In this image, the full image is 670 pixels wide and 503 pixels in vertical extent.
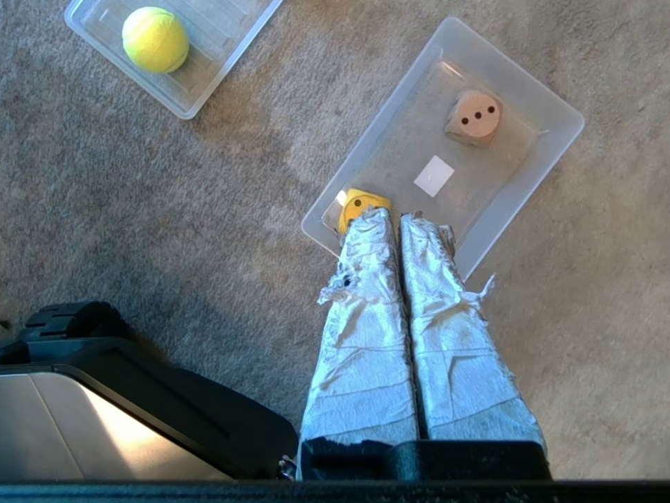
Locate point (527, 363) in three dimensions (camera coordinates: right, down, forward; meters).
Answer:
(0.242, 0.141, 0.552)

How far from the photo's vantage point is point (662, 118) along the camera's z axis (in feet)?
1.658

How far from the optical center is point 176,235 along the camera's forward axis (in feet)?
1.833

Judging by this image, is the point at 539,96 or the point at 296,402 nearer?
the point at 539,96

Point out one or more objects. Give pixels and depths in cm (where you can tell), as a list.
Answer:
- yellow die (359, 204)
- tan die (474, 117): 46.8 cm

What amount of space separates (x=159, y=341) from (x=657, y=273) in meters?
0.624

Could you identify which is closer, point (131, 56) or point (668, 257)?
point (131, 56)

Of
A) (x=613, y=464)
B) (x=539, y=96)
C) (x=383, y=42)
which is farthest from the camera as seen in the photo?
(x=613, y=464)

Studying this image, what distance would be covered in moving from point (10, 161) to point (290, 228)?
349mm

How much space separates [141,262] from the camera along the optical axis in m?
0.566

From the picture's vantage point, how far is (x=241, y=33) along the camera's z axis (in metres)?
0.521

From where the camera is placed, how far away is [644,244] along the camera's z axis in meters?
0.525

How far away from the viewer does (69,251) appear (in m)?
0.571

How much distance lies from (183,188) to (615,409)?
1.994ft

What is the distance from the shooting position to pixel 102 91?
0.543m

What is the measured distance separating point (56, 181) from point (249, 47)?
0.285 m

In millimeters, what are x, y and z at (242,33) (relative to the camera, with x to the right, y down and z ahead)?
(-105, -249, 520)

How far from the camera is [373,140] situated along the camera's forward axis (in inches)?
20.80
